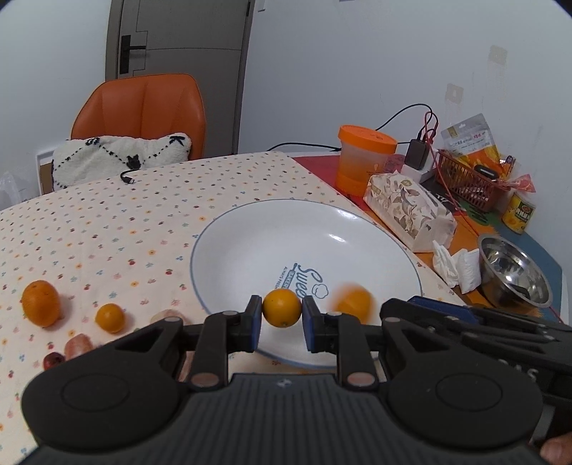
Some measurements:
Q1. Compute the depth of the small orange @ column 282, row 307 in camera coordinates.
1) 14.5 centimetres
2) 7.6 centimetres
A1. 1)

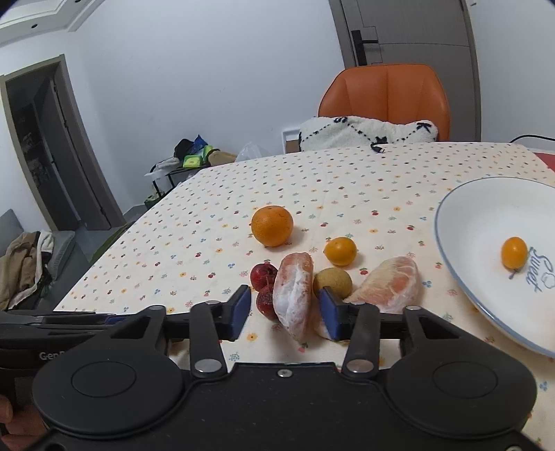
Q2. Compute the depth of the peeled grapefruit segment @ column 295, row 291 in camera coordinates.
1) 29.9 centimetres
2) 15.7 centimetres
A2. 2)

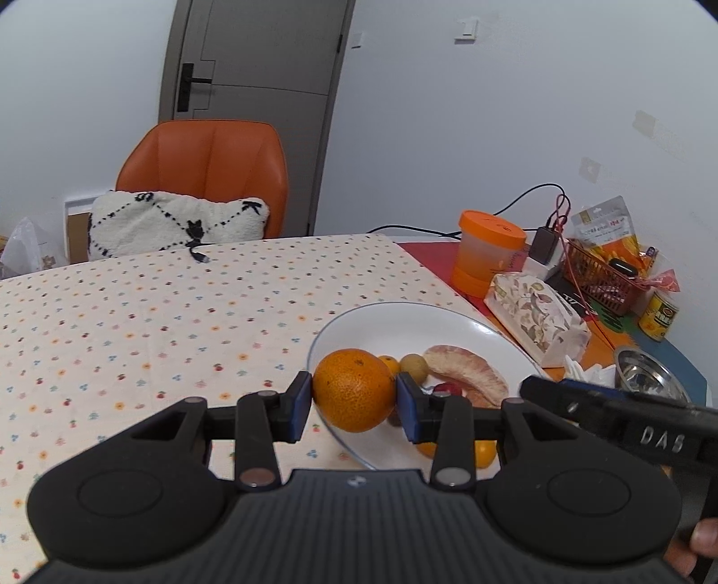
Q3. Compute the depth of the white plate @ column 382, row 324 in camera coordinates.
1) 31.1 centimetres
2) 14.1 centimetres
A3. 1)

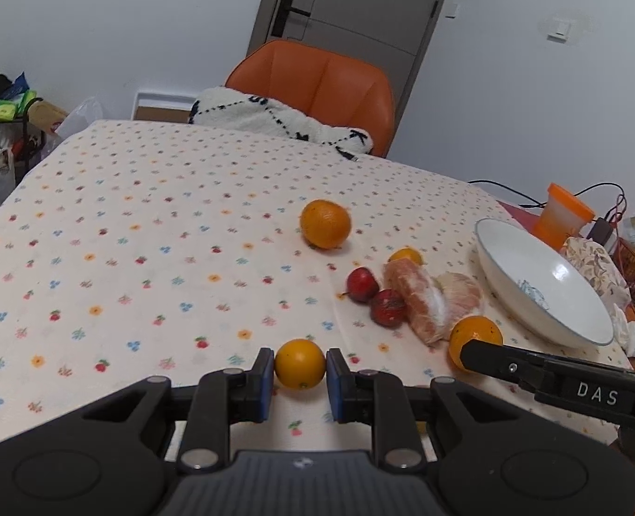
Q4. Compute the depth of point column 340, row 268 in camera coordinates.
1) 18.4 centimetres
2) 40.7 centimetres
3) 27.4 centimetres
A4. 3)

